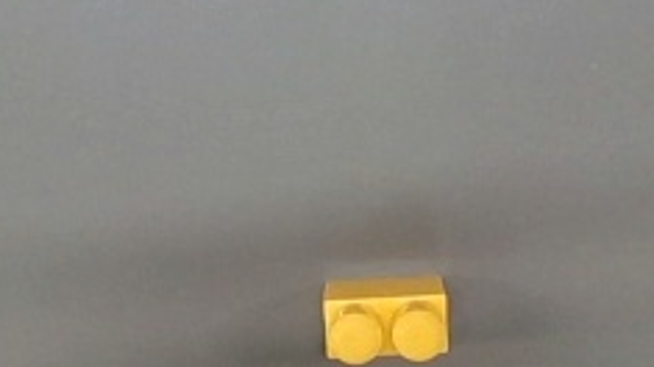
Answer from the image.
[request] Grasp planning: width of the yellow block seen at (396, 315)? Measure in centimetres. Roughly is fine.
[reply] To grasp the yellow block seen at (396, 315), the gripper must open about 4 centimetres.
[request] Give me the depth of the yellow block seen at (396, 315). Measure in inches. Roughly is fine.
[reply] Along the camera's viewing axis, the yellow block seen at (396, 315) is 22 inches out.
